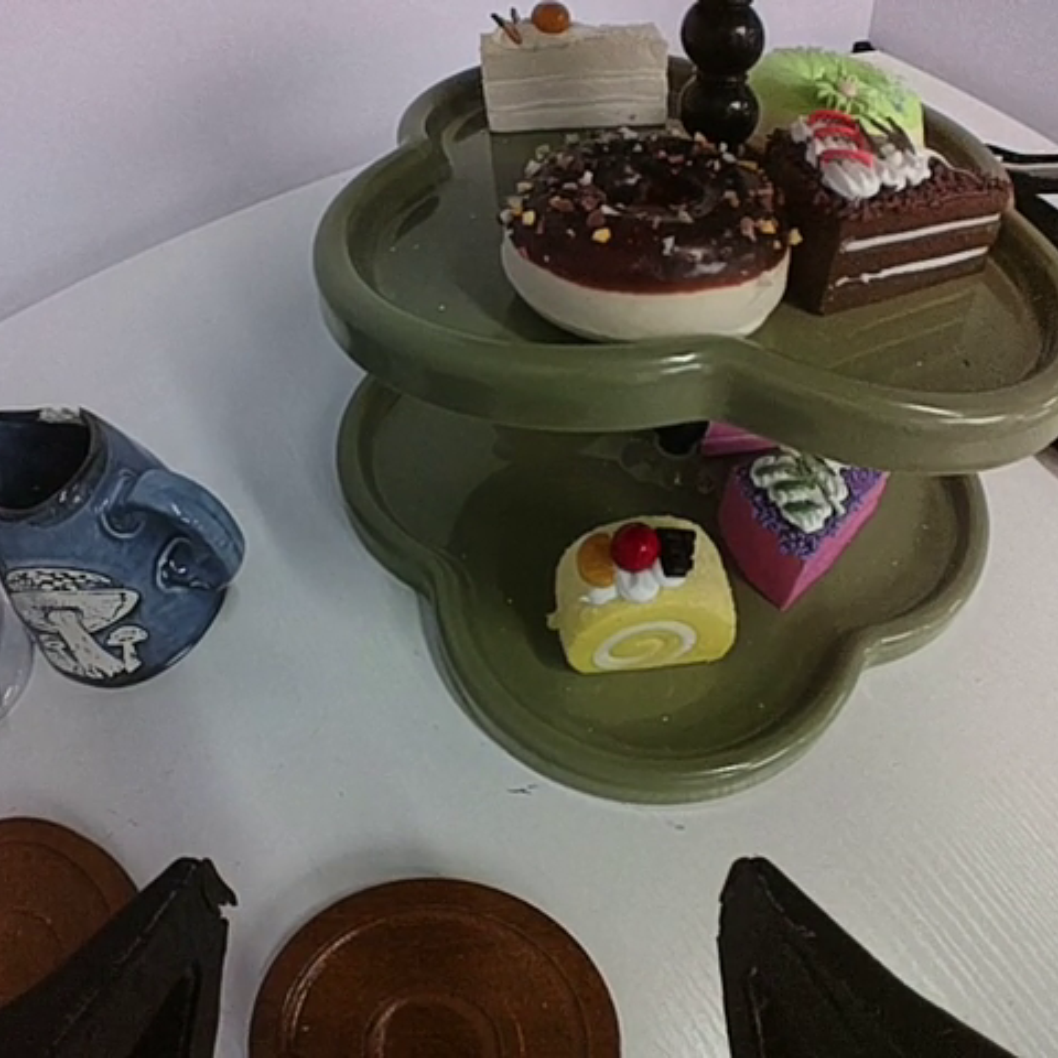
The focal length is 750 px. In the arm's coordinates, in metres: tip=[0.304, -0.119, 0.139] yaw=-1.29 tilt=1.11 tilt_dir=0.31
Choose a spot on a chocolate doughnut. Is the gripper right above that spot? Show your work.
Chocolate doughnut: at (646, 221)
Going straight down, the gripper lands at: (500, 969)
Gap right in the picture ≈ 0.038 m
Gap up in the picture ≈ 0.120 m
Picture right, in the arm's axes = (cos(yaw), sin(yaw)) = (cos(-1.29), sin(-1.29)) = (0.277, -0.961)
Picture up, in the arm's axes = (-sin(yaw), cos(yaw)) = (0.961, 0.277)
Move = gap right · picture right + gap up · picture up = 0.038 · (0.277, -0.961) + 0.120 · (0.961, 0.277) = (0.126, -0.003) m
Target = tip + move = (0.304, -0.119) + (0.126, -0.003) = (0.430, -0.122) m
Distance to move = √(0.126² + (-0.003)²) = 0.126 m
Lined up (within 0.02 m)? 0.126 ≥ 0.02, so no
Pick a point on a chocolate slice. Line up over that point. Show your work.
Chocolate slice: at (884, 210)
Going straight down, the gripper lands at: (500, 969)
Gap right in the picture ≈ 0.098 m
Gap up in the picture ≈ 0.132 m
Picture right, in the arm's axes = (cos(yaw), sin(yaw)) = (cos(-1.29), sin(-1.29)) = (0.277, -0.961)
Picture up, in the arm's axes = (-sin(yaw), cos(yaw)) = (0.961, 0.277)
Move = gap right · picture right + gap up · picture up = 0.098 · (0.277, -0.961) + 0.132 · (0.961, 0.277) = (0.154, -0.058) m
Target = tip + move = (0.304, -0.119) + (0.154, -0.058) = (0.458, -0.177) m
Distance to move = √(0.154² + (-0.058)²) = 0.165 m
Lined up before moving (within 0.02 m)? 0.165 ≥ 0.02, so no
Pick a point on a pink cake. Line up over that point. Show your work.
Pink cake: at (801, 519)
Going straight down, the gripper lands at: (500, 969)
Gap right in the picture ≈ 0.109 m
Gap up in the picture ≈ 0.137 m
Picture right, in the arm's axes = (cos(yaw), sin(yaw)) = (cos(-1.29), sin(-1.29)) = (0.277, -0.961)
Picture up, in the arm's axes = (-sin(yaw), cos(yaw)) = (0.961, 0.277)
Move = gap right · picture right + gap up · picture up = 0.109 · (0.277, -0.961) + 0.137 · (0.961, 0.277) = (0.162, -0.067) m
Target = tip + move = (0.304, -0.119) + (0.162, -0.067) = (0.466, -0.186) m
Distance to move = √(0.162² + (-0.067)²) = 0.175 m
Lined up before moving (within 0.02 m)? 0.175 ≥ 0.02, so no
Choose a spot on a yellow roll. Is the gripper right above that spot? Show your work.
Yellow roll: at (642, 596)
Going straight down, the gripper lands at: (500, 969)
Gap right in the picture ≈ 0.046 m
Gap up in the picture ≈ 0.103 m
Picture right, in the arm's axes = (cos(yaw), sin(yaw)) = (cos(-1.29), sin(-1.29)) = (0.277, -0.961)
Picture up, in the arm's axes = (-sin(yaw), cos(yaw)) = (0.961, 0.277)
Move = gap right · picture right + gap up · picture up = 0.046 · (0.277, -0.961) + 0.103 · (0.961, 0.277) = (0.112, -0.016) m
Target = tip + move = (0.304, -0.119) + (0.112, -0.016) = (0.416, -0.135) m
Distance to move = √(0.112² + (-0.016)²) = 0.113 m
Lined up (within 0.02 m)? 0.113 ≥ 0.02, so no
